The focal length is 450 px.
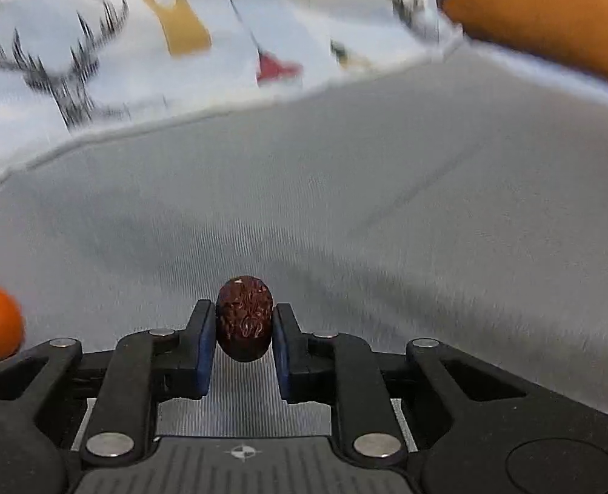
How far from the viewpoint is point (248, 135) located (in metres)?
0.370

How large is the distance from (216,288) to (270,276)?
0.026 m

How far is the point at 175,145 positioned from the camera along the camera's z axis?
1.125 ft

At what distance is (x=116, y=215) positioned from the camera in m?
0.255

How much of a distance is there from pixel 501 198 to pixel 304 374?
256 mm

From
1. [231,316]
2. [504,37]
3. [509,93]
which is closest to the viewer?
[231,316]

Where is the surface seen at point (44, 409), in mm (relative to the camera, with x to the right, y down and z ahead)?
(-42, 28, 63)

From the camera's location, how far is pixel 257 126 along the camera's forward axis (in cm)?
39.1

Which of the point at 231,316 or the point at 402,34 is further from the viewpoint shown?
the point at 402,34

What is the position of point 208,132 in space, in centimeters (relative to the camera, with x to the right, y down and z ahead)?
(-8.0, -9.6, 36.8)

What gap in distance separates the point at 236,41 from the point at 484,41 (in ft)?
2.396

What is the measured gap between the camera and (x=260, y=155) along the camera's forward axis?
335 mm

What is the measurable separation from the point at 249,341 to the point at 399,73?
1.803ft

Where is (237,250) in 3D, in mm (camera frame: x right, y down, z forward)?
(-34, 2, 231)

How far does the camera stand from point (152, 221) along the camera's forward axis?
0.251 m

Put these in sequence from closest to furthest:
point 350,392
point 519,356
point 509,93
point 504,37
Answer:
1. point 350,392
2. point 519,356
3. point 509,93
4. point 504,37

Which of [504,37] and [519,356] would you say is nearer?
[519,356]

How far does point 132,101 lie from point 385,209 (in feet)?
0.942

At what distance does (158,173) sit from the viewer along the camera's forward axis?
0.299 m

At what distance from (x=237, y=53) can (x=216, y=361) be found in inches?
17.40

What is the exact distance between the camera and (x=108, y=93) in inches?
15.90

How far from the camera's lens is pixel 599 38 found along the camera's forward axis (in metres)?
0.792

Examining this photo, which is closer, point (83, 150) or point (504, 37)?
point (83, 150)
